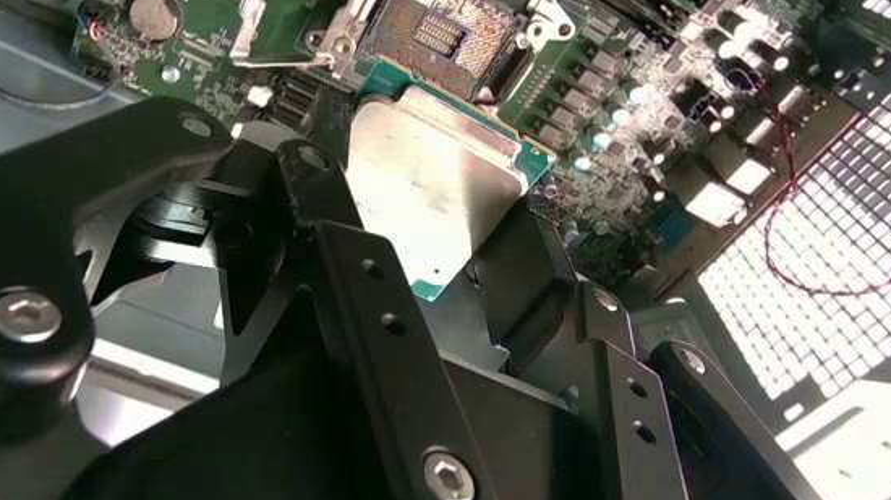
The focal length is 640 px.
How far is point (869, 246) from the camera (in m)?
0.238
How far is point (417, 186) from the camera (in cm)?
14.7
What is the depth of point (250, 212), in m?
0.114
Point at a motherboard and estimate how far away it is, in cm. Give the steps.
Pixel: (587, 0)
Endpoints: (81, 58), (817, 58)
Span in pixels = 817 - 81 = 736 px
Physical span: about 33.0 cm
Distance = focal length * physical span / span in pixels = 640 * 33.0 / 736 = 28.7 cm
